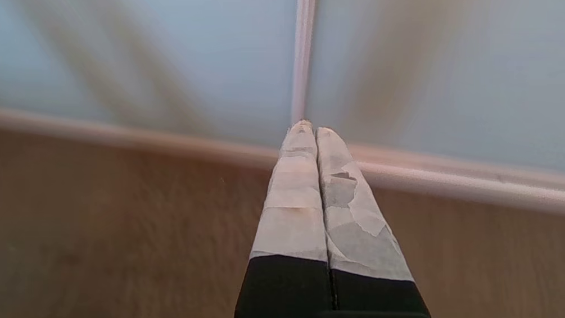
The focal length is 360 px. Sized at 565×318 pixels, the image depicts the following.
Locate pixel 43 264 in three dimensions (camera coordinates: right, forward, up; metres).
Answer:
(-0.526, 0.779, -0.231)

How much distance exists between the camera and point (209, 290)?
0.769m

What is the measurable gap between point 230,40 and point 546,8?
1.225 feet

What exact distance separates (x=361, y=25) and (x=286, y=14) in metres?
0.092

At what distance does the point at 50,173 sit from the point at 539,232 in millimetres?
1173

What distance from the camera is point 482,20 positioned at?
1.331ft

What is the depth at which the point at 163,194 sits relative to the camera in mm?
849

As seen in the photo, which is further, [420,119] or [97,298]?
[97,298]

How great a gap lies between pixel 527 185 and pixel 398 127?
36.6cm

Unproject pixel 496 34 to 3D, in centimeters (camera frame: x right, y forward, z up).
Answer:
(25.2, 42.1, 14.7)

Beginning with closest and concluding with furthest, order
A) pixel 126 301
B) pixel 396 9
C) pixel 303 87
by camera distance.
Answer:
pixel 396 9
pixel 303 87
pixel 126 301

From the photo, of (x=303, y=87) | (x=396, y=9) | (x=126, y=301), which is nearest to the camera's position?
(x=396, y=9)

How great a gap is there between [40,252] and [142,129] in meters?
0.352

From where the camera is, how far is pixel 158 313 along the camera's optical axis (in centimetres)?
74.9

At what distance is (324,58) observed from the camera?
49.5cm

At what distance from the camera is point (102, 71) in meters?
0.608

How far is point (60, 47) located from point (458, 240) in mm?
882

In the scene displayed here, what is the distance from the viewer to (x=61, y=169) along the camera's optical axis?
86.4 cm

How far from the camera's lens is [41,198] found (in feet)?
2.738

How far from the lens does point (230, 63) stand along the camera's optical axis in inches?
21.41

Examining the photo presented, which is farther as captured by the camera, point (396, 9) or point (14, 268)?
point (14, 268)

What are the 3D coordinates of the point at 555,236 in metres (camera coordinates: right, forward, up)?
(0.638, 0.841, -0.181)
